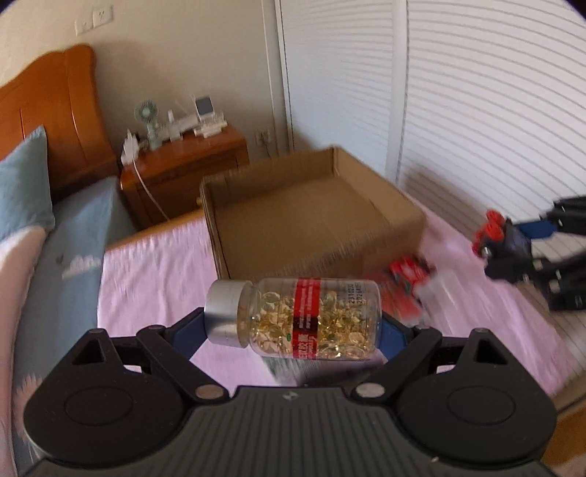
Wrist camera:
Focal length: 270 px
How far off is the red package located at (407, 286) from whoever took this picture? 28.9 centimeters
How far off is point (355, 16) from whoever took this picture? 57.1 centimeters
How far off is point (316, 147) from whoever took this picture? 115.2 centimeters
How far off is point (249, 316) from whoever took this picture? 12.6 centimeters
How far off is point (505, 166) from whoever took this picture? 39.1 centimeters
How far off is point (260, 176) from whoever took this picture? 45.1 centimeters
